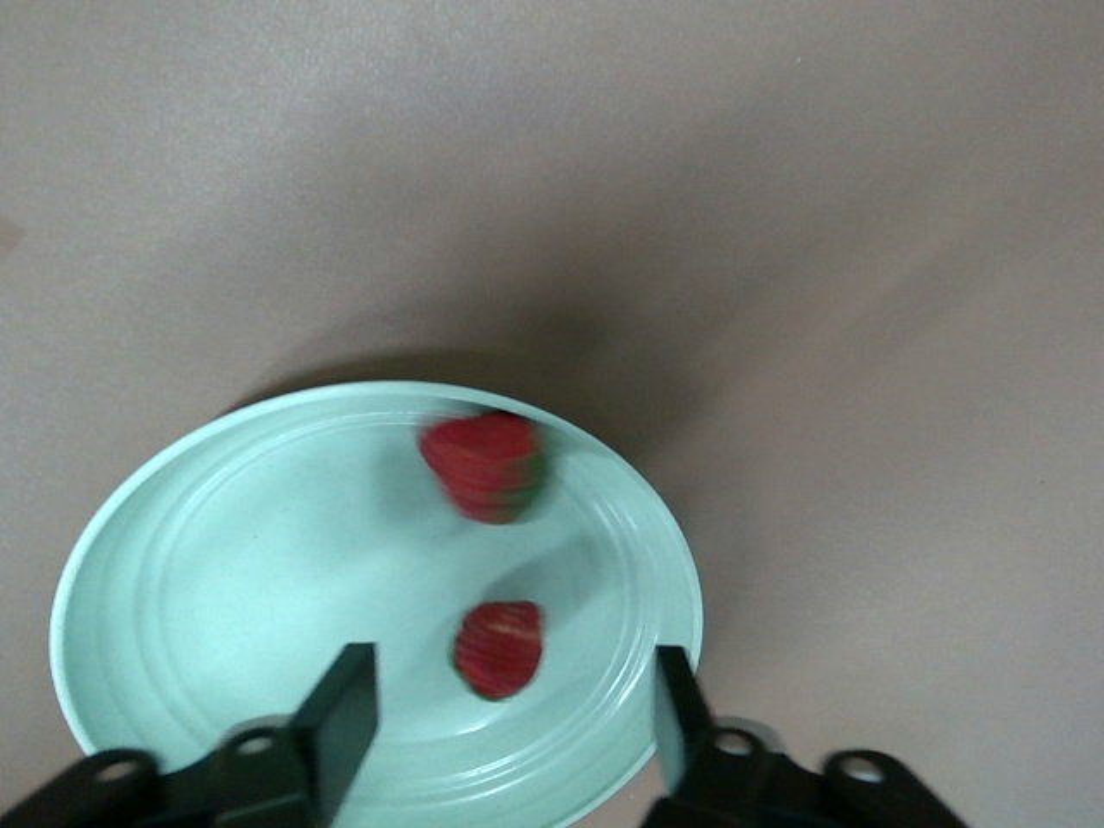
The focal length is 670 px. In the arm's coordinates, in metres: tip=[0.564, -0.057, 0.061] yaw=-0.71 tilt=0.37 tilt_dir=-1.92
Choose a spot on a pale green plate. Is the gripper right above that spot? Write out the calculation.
Pale green plate: pixel (190, 570)
Going straight down, the gripper lands at: (498, 531)
Error right in the picture ≈ -0.097 m
Error up in the picture ≈ -0.001 m
Picture right, in the arm's axes = (cos(yaw), sin(yaw)) = (cos(-0.71), sin(-0.71)) = (0.758, -0.652)
Picture up, in the arm's axes = (-sin(yaw), cos(yaw)) = (0.652, 0.758)
Move = error right * picture right + error up * picture up = -0.097 * (0.758, -0.652) + (-0.001) * (0.652, 0.758) = (-0.074, 0.062) m
New position = tip + move = (0.564, -0.057) + (-0.074, 0.062) = (0.490, 0.005) m
Distance to move = sqrt((-0.074)^2 + 0.062^2) = 0.097 m
Lined up (within 0.02 m)? 0.097 >= 0.02, so no
